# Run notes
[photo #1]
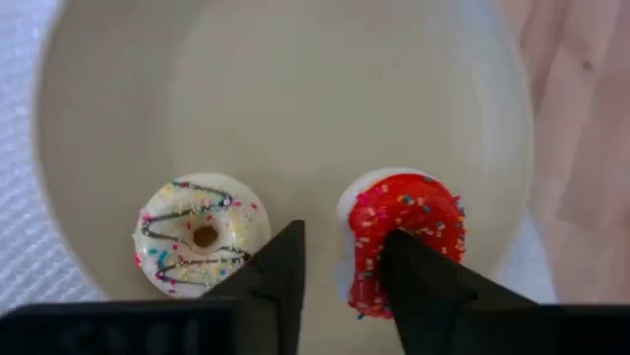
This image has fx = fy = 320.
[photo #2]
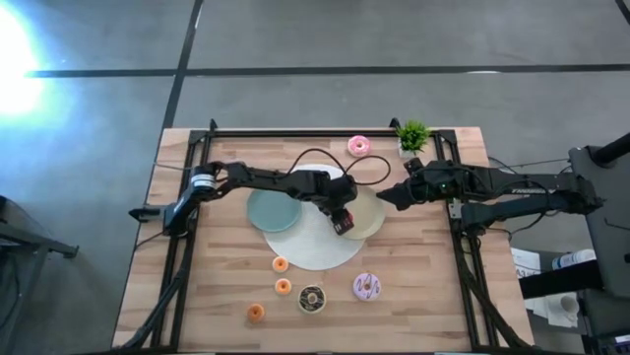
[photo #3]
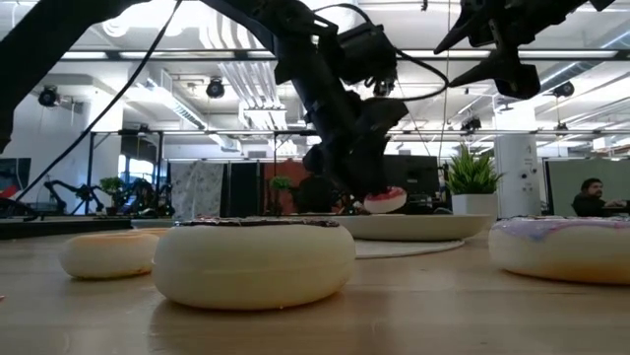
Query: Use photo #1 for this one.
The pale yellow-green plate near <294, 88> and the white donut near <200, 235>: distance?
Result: 7.9 cm
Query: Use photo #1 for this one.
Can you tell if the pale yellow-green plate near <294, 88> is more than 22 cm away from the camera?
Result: no
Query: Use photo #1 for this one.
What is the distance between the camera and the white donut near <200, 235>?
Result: 11.3 cm
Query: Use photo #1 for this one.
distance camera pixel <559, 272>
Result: 17.6 cm
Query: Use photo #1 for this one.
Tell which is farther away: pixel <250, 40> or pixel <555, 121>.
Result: pixel <555, 121>
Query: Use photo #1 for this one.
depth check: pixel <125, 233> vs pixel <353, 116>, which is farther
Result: pixel <353, 116>
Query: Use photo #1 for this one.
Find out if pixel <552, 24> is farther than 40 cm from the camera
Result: no
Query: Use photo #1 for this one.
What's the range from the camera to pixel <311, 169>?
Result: 14.9 cm
